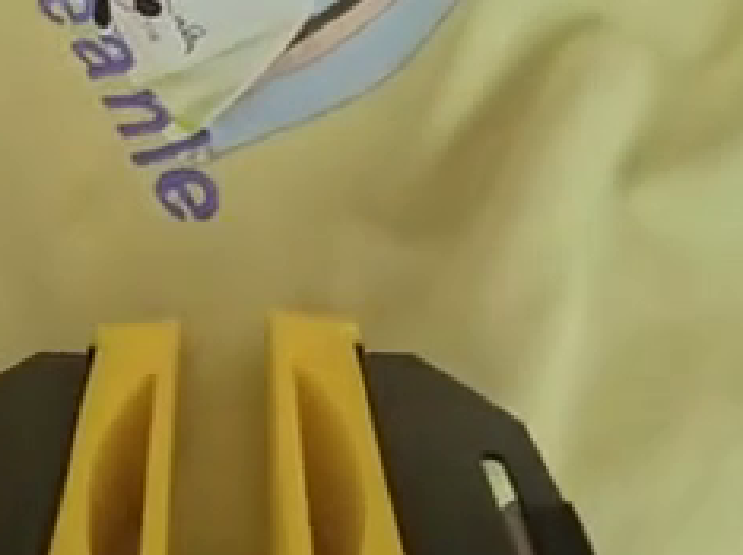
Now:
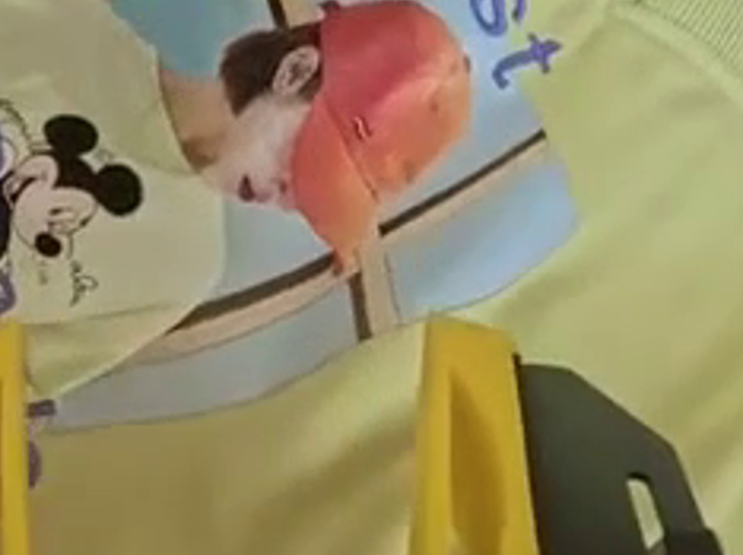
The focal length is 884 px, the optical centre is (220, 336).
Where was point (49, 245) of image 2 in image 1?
[148, 6]
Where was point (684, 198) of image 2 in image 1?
out of view
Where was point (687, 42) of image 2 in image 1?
out of view
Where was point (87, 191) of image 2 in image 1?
out of view
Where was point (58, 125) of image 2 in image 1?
out of view
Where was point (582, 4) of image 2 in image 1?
out of view
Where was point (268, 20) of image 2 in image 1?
out of view
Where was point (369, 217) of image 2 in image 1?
out of view
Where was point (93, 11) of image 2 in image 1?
out of view
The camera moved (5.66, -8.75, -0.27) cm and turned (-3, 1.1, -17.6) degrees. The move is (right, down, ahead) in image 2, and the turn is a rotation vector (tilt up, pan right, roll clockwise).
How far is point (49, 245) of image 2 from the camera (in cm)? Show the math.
Same point in image 1: (148, 6)
Lens distortion: too large to triangulate
Depth ≈ 25.2 cm
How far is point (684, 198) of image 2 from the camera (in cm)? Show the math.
Same point in image 1: out of view, so can't triangulate
Depth ≈ 23.7 cm
